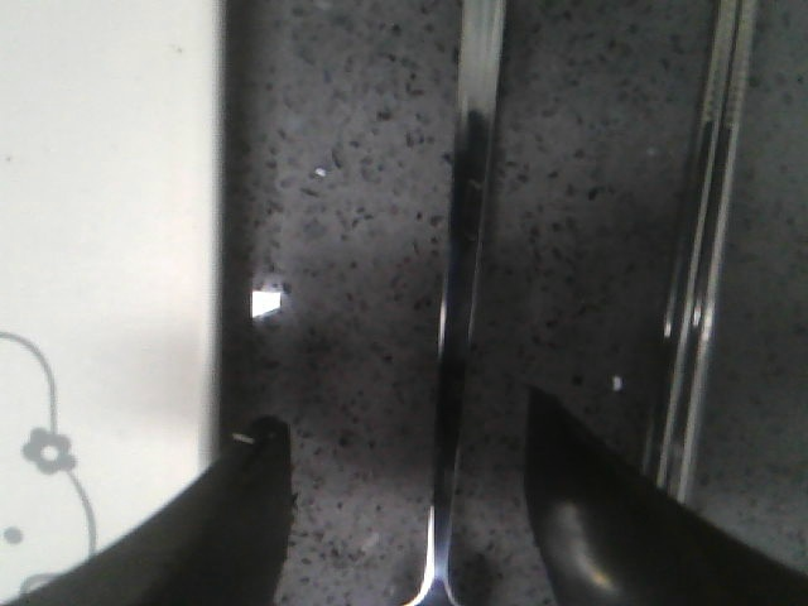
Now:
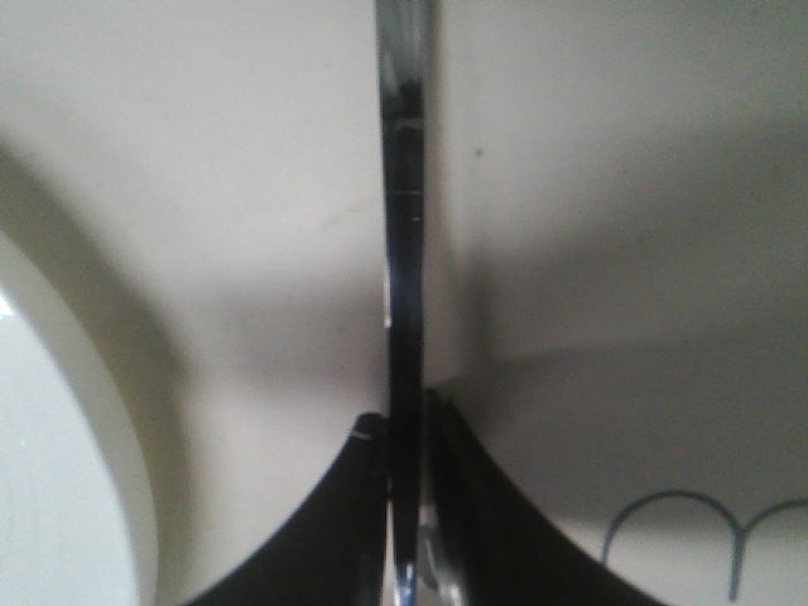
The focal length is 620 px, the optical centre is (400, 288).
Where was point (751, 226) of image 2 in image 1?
out of view
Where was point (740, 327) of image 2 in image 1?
out of view
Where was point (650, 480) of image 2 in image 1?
out of view
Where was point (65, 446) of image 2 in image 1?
out of view
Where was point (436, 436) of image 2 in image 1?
on the gripper
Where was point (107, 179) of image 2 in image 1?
out of view
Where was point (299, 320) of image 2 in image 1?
out of view
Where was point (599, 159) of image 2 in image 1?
out of view
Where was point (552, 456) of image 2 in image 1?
out of view
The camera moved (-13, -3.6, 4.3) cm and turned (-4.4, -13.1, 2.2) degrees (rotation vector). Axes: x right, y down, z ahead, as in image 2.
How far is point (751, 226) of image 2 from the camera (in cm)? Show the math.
In image 1: out of view, so can't triangulate
Estimated depth ≈ 10.3 cm
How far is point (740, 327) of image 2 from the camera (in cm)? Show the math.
In image 1: out of view, so can't triangulate
Estimated depth ≈ 10.8 cm
